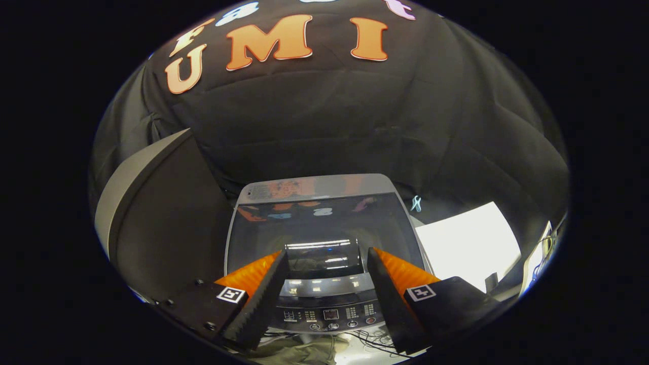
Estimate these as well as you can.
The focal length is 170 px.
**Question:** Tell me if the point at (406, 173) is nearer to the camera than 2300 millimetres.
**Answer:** Yes.

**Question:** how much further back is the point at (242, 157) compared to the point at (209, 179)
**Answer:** Behind the point at (209, 179), at a greater camera distance, sits the point at (242, 157), by 541 millimetres.

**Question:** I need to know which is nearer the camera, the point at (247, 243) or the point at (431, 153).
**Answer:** Of the point at (431, 153) and the point at (247, 243), the one nearer the lens is the point at (247, 243).

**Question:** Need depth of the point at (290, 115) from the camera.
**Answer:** The distance from the camera to the point at (290, 115) comes out to 653 millimetres.

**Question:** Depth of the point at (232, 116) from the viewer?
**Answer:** The camera sees the point at (232, 116) at a depth of 628 millimetres.

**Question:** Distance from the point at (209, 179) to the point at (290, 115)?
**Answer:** The straight-line distance between the point at (290, 115) and the point at (209, 179) is 519 millimetres.

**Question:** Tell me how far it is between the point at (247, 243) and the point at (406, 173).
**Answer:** The point at (247, 243) and the point at (406, 173) sit about 938 millimetres from each other.

